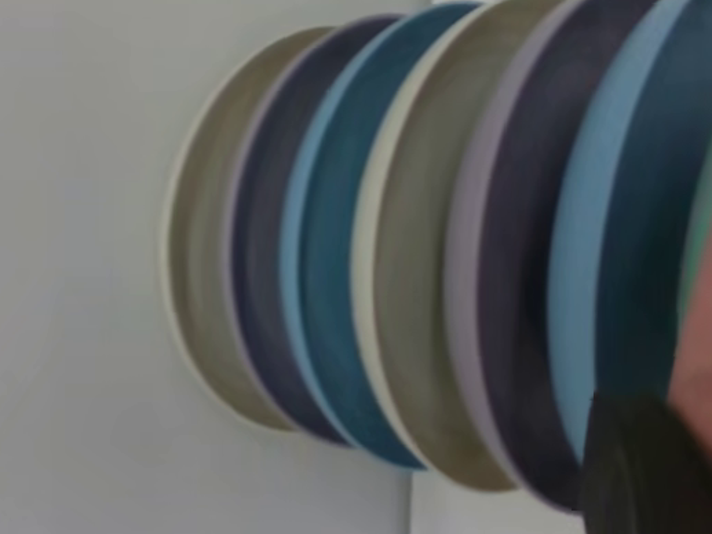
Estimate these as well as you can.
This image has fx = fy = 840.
### Determine whether the point at column 325, row 403 is positioned at a distance of less than 0.46 meters from the camera. Format: JSON
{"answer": true}

### Determine whether the point at column 182, row 414 is positioned at a distance of less than 0.2 meters from the camera. Format: JSON
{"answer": false}

### Determine whether the point at column 273, row 322 is positioned at a distance of less than 0.25 meters from the camera. Format: JSON
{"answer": false}

### Determine whether the point at column 185, row 174 is positioned at a distance of less than 0.8 meters from the camera. Format: JSON
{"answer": true}

### Determine whether the point at column 574, row 227 is positioned at a distance of less than 0.4 meters from the camera. Format: JSON
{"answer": true}

### Determine whether the point at column 156, row 141 is positioned at a distance of less than 0.3 meters from the camera. Format: JSON
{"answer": false}

